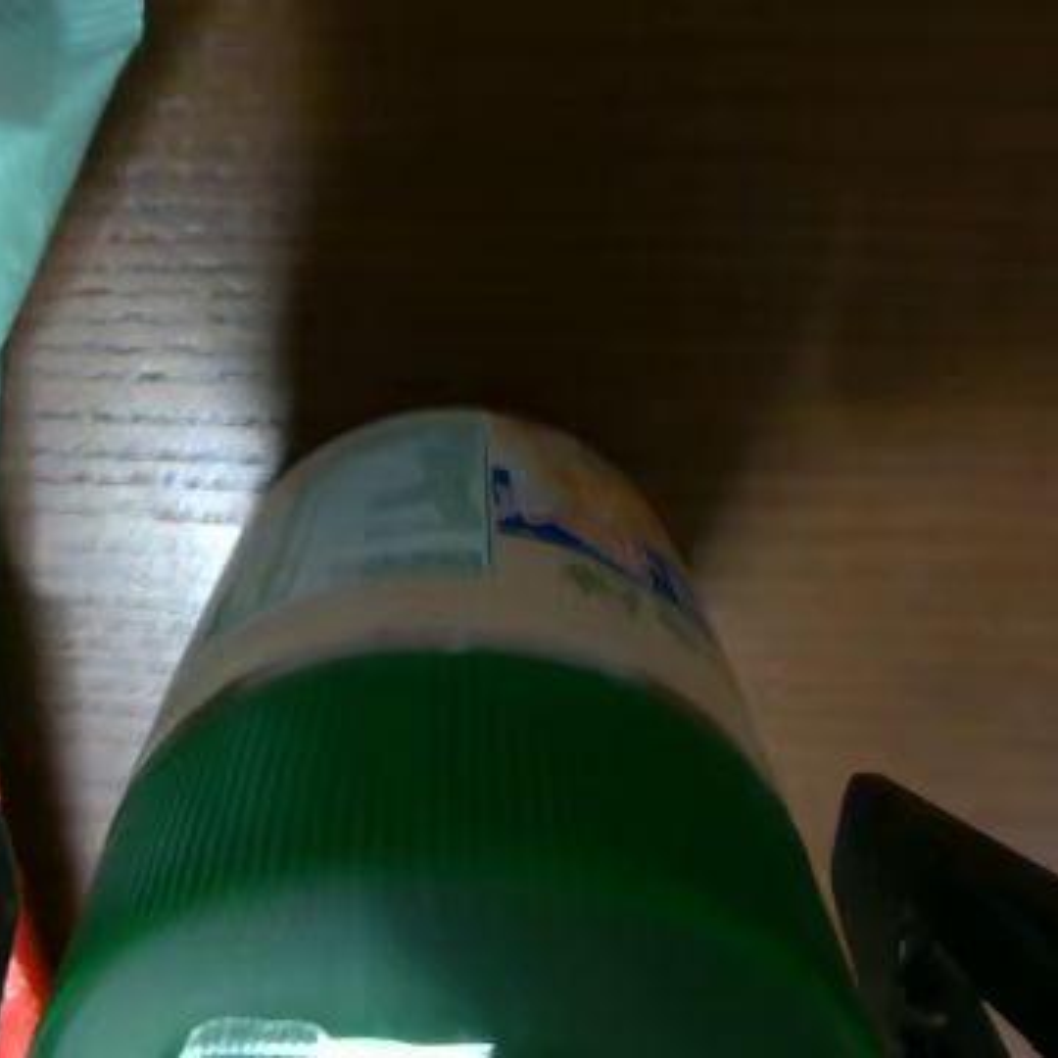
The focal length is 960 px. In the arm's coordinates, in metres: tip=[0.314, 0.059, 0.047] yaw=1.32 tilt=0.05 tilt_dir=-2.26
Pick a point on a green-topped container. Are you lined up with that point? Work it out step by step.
Green-topped container: at (454, 850)
Where the gripper would land: (420, 605)
Gap right in the picture: about 0.005 m
Gap up in the picture: about 0.025 m (as if seen from straight overhead; perspective puts the point's pixel below the landing spot)
Picture right, in the arm's axes = (cos(yaw), sin(yaw)) = (cos(1.32), sin(1.32)) = (0.248, 0.969)
Picture up, in the arm's axes = (-sin(yaw), cos(yaw)) = (-0.969, 0.248)
Move = gap right * picture right + gap up * picture up = 0.005 * (0.248, 0.969) + 0.025 * (-0.969, 0.248) = (-0.023, 0.011) m
New position = tip + move = (0.314, 0.059) + (-0.023, 0.011) = (0.291, 0.070) m
Length of the move = sqrt((-0.023)^2 + 0.011^2) = 0.025 m
Lined up (within 0.02 m)? 0.025 >= 0.02, so no
